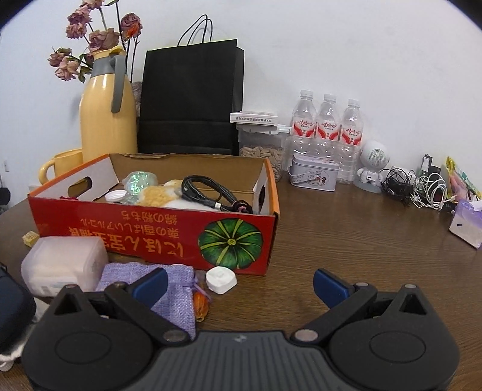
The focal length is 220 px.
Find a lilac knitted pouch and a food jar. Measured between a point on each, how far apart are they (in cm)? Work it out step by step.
Lilac knitted pouch: pixel (174, 306), depth ≈ 16.4 cm
Food jar: pixel (258, 140), depth ≈ 46.6 cm
Difference across the image ≈ 25.4 cm
Depth difference = 46.6 - 16.4 = 30.2 cm
Straight-line distance = √(difference across the image² + depth difference²) = √(25.4² + 30.2²) = 39.5 cm
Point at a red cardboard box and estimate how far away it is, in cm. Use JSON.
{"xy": [198, 239], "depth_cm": 20.4}
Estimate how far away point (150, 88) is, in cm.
46.6
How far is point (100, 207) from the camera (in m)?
0.194
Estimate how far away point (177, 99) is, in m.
0.471
